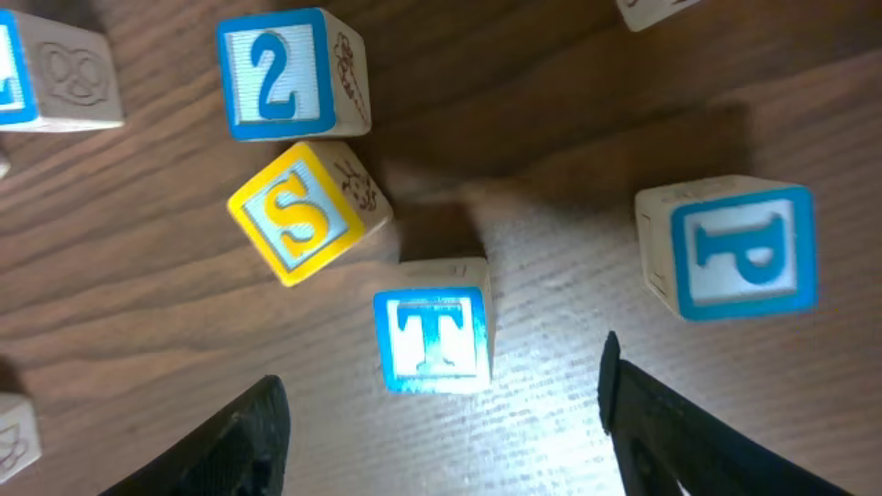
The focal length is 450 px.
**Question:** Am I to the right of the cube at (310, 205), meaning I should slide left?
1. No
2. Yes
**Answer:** 2

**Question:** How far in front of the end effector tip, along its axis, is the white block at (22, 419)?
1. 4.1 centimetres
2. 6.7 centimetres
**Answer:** 2

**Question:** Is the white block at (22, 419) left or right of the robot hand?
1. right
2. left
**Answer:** 2

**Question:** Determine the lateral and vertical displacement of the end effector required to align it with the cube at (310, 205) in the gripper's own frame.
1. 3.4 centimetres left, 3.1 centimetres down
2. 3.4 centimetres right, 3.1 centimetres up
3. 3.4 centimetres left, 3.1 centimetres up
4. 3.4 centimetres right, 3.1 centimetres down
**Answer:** 3

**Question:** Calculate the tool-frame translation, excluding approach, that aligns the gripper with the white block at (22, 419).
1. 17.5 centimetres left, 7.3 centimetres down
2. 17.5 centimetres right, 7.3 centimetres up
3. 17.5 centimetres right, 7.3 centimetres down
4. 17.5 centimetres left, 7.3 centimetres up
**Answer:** 1

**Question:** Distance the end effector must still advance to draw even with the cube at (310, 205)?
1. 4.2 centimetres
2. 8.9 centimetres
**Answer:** 1

